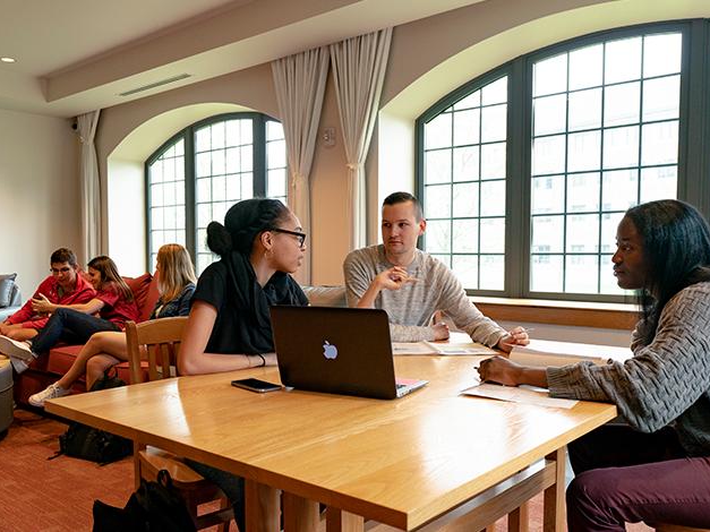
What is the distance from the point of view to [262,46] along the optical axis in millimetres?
4657

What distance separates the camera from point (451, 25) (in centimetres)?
408

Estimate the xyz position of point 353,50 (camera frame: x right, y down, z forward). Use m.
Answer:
(-0.01, -1.57, 4.47)

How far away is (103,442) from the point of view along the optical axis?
306 centimetres

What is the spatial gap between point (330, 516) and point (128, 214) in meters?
6.43

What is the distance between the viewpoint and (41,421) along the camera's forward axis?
12.6ft

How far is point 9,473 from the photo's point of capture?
2.89 meters

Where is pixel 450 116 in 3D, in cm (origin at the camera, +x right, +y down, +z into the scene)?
(72, -113, 468)

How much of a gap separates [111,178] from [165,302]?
3.71 metres

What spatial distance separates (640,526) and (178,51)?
453 centimetres

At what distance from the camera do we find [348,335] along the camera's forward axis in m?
1.40

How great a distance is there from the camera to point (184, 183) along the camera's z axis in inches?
262

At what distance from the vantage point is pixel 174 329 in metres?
2.02

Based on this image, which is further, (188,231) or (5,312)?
(188,231)

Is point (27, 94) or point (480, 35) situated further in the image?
point (27, 94)

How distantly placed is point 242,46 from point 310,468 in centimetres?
426

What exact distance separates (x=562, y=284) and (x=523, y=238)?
15.8 inches

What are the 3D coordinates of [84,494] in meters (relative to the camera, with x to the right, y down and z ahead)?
(-1.19, 1.01, 2.65)

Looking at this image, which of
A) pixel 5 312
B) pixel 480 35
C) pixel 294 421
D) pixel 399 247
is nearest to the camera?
pixel 294 421

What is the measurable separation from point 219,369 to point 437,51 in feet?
10.1

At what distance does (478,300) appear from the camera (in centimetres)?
411

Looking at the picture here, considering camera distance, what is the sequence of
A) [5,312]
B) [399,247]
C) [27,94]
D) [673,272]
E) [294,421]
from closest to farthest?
[294,421]
[673,272]
[399,247]
[5,312]
[27,94]

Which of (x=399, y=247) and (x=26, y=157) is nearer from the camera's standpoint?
(x=399, y=247)
